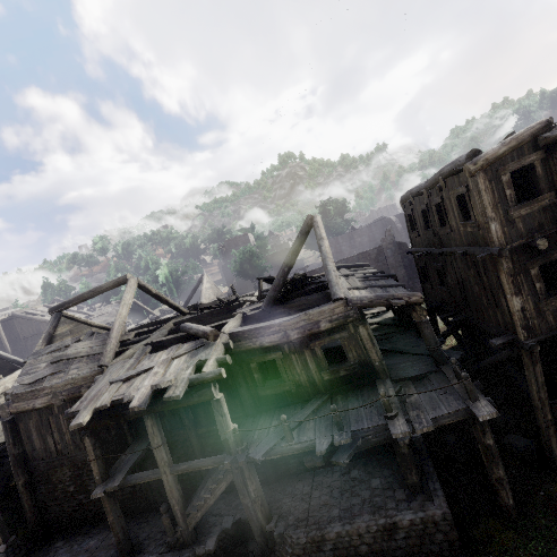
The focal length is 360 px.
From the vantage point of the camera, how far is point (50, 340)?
17.4m

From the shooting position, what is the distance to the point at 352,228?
171ft

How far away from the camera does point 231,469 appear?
10.8 m

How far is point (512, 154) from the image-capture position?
10.4 metres

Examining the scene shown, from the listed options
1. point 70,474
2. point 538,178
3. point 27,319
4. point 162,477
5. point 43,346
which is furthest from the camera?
point 27,319

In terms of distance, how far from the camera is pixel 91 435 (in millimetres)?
11550

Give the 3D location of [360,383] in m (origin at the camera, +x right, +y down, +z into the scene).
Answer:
(2.83, 3.62, 12.40)

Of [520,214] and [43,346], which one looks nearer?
[520,214]

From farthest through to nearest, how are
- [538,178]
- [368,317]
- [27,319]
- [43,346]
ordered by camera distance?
[27,319] → [368,317] → [43,346] → [538,178]

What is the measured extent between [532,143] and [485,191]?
6.06 feet

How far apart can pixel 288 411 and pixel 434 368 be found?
5.20 meters

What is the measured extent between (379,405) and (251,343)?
4.68 m

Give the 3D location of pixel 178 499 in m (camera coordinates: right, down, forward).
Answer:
(-3.13, 6.95, 11.28)

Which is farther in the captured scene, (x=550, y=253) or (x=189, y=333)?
(x=189, y=333)

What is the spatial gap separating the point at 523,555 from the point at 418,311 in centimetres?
681

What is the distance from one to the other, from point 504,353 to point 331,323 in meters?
5.87

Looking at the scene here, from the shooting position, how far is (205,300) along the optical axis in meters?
38.2

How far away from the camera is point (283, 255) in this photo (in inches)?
2351

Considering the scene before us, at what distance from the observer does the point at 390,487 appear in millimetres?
10888

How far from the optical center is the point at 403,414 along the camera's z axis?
10.2 m

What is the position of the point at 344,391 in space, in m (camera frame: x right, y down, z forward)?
(2.30, 3.93, 12.49)

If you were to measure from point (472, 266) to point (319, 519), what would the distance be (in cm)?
940
